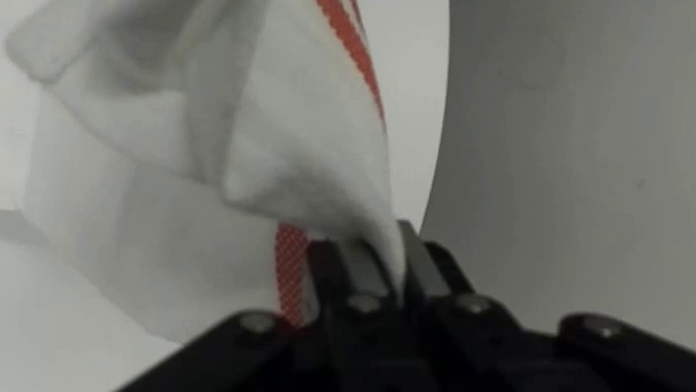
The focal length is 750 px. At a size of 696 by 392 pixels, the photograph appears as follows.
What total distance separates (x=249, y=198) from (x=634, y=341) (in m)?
0.075

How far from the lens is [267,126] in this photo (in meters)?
0.151

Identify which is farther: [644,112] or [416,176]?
[644,112]

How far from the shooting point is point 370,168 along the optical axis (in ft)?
0.517

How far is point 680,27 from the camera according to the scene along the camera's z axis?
2.389ft

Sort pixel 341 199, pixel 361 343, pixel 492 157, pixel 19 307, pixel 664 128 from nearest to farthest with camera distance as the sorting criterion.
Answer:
pixel 361 343, pixel 341 199, pixel 19 307, pixel 664 128, pixel 492 157

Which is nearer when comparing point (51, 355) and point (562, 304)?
point (51, 355)

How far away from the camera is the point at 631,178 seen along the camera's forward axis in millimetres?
738

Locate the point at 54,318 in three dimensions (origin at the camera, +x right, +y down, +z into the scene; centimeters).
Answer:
(-18.4, 7.8, 45.2)

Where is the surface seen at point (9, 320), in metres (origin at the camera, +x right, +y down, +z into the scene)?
(-0.207, 0.077, 0.437)

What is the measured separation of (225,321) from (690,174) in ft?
2.144

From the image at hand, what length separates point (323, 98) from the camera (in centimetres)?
15.3

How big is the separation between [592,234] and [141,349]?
45.9 cm

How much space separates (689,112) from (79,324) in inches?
21.52

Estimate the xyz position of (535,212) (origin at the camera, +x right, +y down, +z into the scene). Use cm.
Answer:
(19.0, 1.7, 81.5)

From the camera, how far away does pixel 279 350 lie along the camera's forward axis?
0.114m

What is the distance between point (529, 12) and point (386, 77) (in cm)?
37.9

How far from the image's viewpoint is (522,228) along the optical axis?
0.825 meters

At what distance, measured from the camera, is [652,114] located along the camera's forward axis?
731 millimetres

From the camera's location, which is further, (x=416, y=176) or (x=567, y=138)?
(x=567, y=138)

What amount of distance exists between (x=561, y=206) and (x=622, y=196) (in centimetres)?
6.5

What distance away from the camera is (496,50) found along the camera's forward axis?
896mm

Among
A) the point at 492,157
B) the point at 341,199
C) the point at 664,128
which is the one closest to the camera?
the point at 341,199
